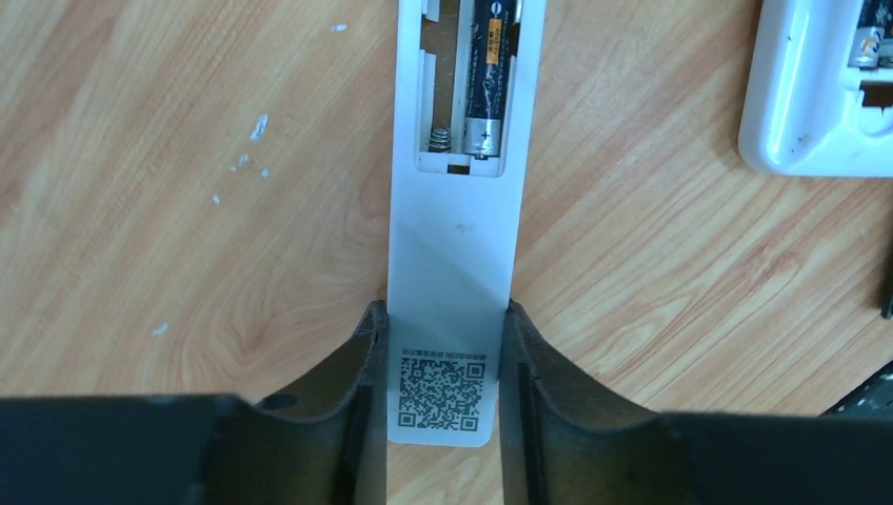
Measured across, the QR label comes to 0.025 metres.
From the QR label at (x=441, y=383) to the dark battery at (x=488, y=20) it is 0.101 metres.
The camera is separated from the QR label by 0.139 metres.
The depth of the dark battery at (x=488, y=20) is 0.109 metres.
